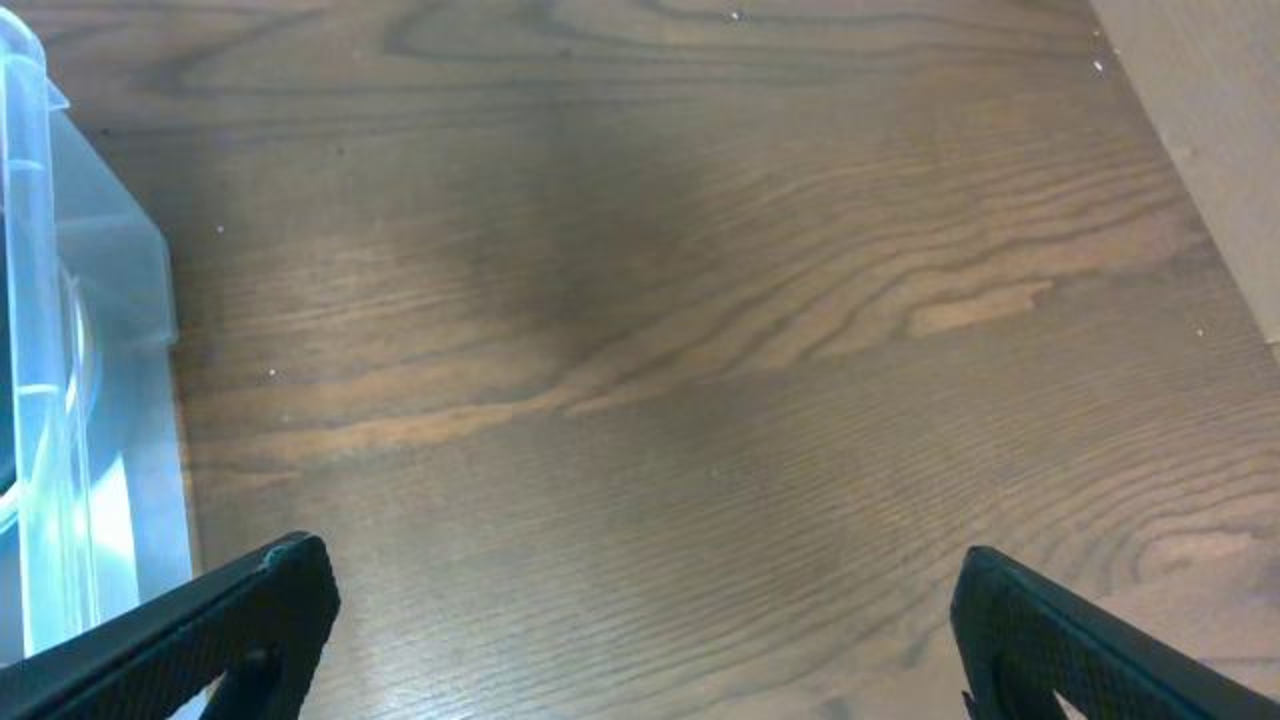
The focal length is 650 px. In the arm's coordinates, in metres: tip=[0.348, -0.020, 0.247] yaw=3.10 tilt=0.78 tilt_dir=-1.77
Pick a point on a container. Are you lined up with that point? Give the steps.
Container: pixel (77, 553)
Where the gripper would land, going straight down: (558, 587)
Gap right in the image ≈ -0.150 m
Gap up in the image ≈ 0.009 m
Image right, in the arm's axes = (cos(yaw), sin(yaw)) = (cos(3.10), sin(3.10)) = (-0.999, 0.042)
Image up, in the arm's axes = (-sin(yaw), cos(yaw)) = (-0.042, -0.999)
Move = gap right * image right + gap up * image up = -0.150 * (-0.999, 0.042) + 0.009 * (-0.042, -0.999) = (0.149, -0.015) m
Target = tip + move = (0.348, -0.020) + (0.149, -0.015) = (0.497, -0.035) m
Length of the move = sqrt(0.149^2 + (-0.015)^2) = 0.150 m
Lined up (within 0.02 m)? 0.150 >= 0.02, so no
